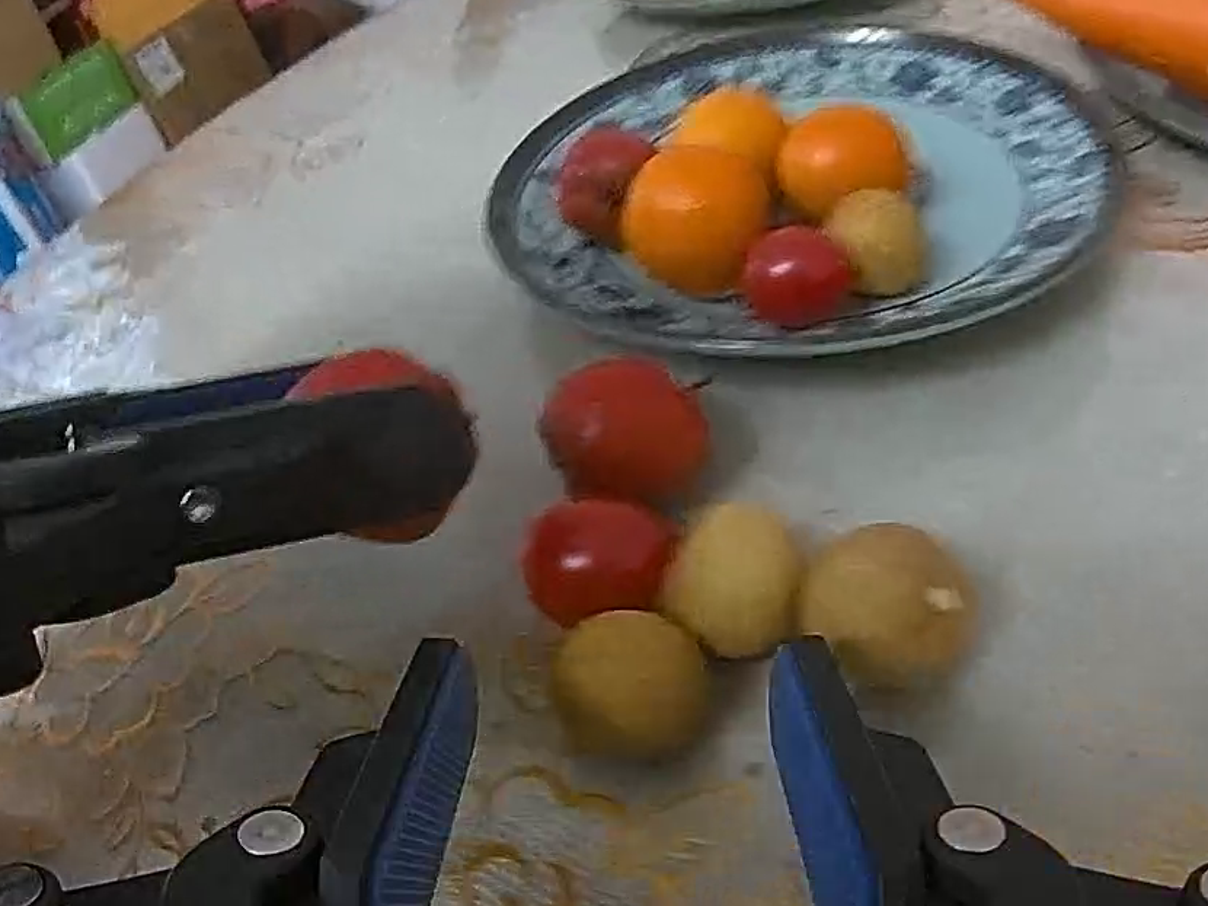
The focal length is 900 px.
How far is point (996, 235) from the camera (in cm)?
20.7
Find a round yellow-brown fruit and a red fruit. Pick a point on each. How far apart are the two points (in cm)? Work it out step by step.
Round yellow-brown fruit: pixel (888, 599), depth ≈ 12.6 cm
Red fruit: pixel (622, 428), depth ≈ 16.0 cm
Difference across the image ≈ 4.6 cm
Depth difference = 16.0 − 12.6 = 3.4 cm
Distance = √(difference across the image² + depth difference²) = √(4.6² + 3.4²) = 5.7 cm
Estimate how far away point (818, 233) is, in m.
0.185
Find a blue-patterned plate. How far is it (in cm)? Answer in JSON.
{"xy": [1018, 165], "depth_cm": 22.7}
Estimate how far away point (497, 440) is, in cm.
20.2
